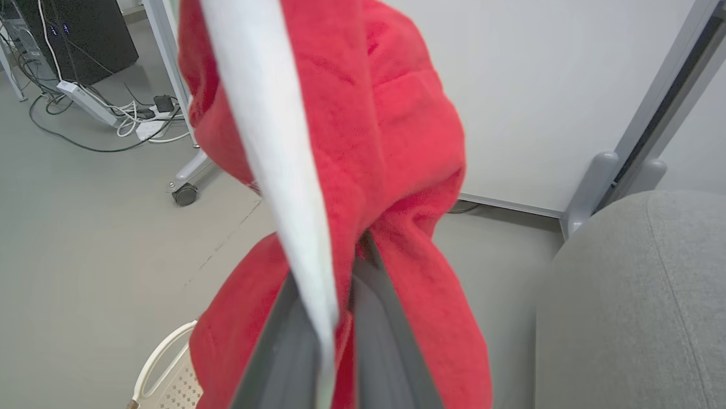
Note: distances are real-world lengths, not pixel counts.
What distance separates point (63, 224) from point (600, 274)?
115.0 cm

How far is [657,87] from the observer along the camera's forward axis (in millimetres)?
519

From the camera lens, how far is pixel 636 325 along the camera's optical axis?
0.927 ft

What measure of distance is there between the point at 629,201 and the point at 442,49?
37.4cm

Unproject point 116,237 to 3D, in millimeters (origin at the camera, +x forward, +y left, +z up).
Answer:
(751, 625, -85)

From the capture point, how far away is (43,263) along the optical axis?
2.255 ft

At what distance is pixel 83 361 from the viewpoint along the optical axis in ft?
1.74

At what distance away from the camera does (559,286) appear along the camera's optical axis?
0.44 metres

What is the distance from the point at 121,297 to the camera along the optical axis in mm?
630

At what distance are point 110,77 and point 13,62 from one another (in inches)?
16.36

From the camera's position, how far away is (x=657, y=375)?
243 millimetres

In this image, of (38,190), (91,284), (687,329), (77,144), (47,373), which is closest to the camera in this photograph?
(687,329)

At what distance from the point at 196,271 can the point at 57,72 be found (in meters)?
1.36

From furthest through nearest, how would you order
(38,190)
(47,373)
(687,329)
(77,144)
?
(77,144)
(38,190)
(47,373)
(687,329)

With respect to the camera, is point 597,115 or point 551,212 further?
point 551,212

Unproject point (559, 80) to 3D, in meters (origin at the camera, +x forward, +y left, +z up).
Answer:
(0.554, -0.334, 0.212)

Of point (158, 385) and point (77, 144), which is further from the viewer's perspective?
point (77, 144)

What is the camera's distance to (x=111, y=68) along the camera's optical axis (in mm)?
1649

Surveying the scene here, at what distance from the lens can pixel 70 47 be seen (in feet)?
4.46

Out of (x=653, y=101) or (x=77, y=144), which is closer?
(x=653, y=101)

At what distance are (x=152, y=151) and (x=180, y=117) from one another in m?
0.22

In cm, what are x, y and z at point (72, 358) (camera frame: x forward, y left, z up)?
(53.4, 54.0, -28.8)

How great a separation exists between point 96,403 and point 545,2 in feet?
3.19
